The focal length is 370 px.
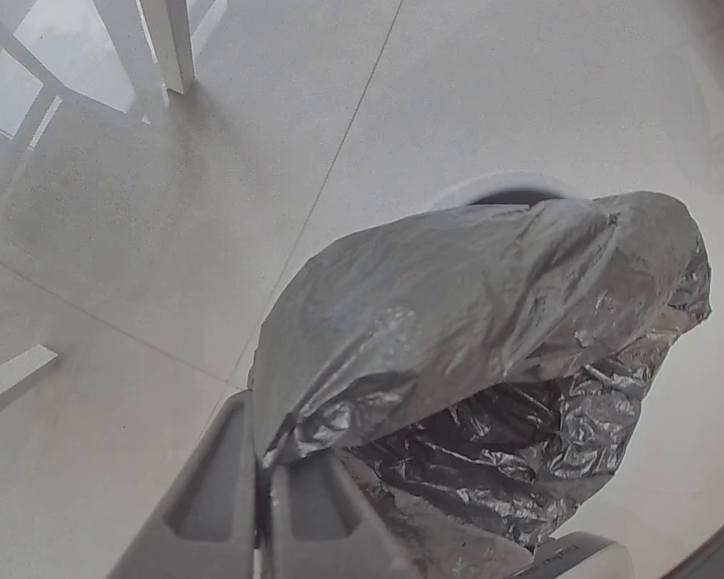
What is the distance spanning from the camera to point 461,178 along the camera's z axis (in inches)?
21.09

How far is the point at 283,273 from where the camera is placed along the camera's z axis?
17.09 inches

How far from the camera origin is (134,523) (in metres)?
0.39

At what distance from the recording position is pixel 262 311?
43.0cm

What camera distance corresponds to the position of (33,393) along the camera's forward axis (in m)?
0.32
